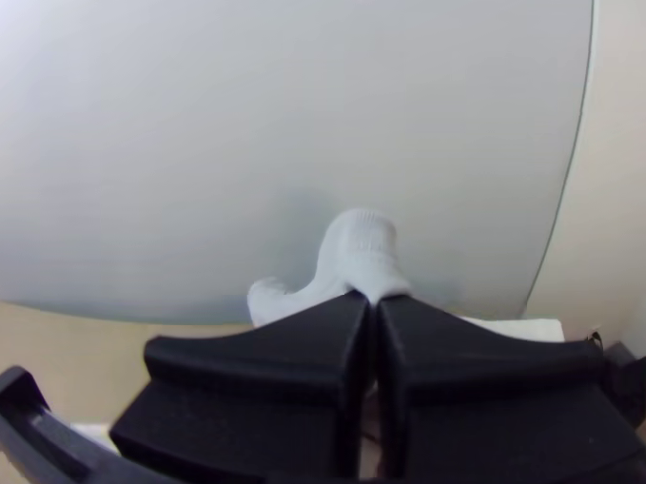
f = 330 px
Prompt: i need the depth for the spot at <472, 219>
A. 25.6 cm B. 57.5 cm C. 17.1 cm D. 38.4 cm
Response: B

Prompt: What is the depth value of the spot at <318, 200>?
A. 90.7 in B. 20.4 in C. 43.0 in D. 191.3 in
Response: B

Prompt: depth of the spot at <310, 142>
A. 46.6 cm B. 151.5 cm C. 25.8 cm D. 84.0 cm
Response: A

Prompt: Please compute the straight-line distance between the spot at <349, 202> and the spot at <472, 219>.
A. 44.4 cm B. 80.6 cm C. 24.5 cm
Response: C

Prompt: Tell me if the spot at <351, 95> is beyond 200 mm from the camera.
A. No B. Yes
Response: B

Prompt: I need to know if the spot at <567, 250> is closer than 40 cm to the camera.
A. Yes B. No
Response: B

